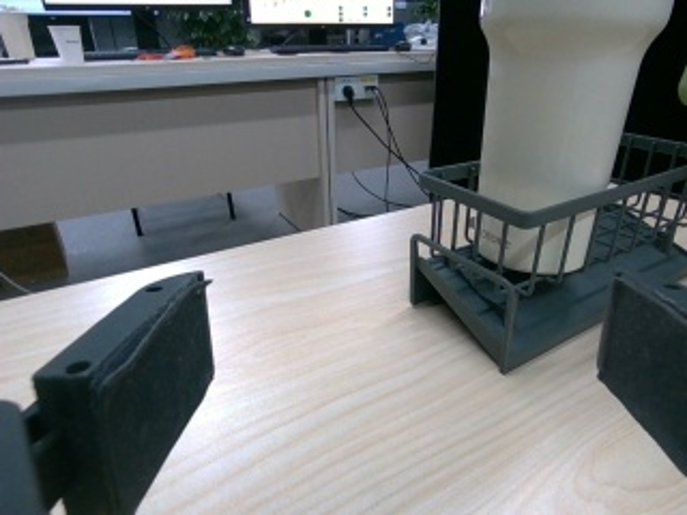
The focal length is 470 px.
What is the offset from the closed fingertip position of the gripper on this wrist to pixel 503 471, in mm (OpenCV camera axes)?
(60, 94, 104)

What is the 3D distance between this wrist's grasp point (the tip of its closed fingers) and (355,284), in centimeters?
27.1

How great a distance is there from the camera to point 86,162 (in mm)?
1361

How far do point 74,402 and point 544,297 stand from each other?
30.3 centimetres

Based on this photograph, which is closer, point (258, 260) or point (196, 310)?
point (196, 310)

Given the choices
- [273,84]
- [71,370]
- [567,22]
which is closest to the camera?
[71,370]

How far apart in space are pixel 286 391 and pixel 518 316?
0.499ft

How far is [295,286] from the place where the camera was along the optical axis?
0.385 metres

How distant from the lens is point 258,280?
0.397 metres

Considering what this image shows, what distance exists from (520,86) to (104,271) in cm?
182.8

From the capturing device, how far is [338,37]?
1.941 meters

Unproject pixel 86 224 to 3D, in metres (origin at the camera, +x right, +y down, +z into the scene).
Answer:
(-1.179, -0.153, 2.208)

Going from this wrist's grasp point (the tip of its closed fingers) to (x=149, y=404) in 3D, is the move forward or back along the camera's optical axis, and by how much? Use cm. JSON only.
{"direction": "back", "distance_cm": 3.8}

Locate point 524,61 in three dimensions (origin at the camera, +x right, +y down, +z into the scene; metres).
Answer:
(0.098, -0.105, 0.244)

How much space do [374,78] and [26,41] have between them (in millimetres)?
1126

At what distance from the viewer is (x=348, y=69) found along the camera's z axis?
61.88 inches

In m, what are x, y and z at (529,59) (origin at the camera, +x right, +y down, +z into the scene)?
(0.099, -0.106, 0.242)

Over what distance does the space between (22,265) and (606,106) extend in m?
1.942

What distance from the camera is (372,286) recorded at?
380mm

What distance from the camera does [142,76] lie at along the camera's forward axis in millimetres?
1299

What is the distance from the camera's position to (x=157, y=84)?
4.352ft

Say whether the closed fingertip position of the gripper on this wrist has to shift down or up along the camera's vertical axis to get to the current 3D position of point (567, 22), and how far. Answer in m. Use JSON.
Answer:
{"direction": "up", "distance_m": 0.123}

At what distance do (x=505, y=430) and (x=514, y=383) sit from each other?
0.128 ft

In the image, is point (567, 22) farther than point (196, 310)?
Yes

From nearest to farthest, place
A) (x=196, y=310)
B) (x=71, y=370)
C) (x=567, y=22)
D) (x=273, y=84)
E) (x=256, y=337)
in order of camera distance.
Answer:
1. (x=71, y=370)
2. (x=196, y=310)
3. (x=567, y=22)
4. (x=256, y=337)
5. (x=273, y=84)

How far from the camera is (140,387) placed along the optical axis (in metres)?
0.072
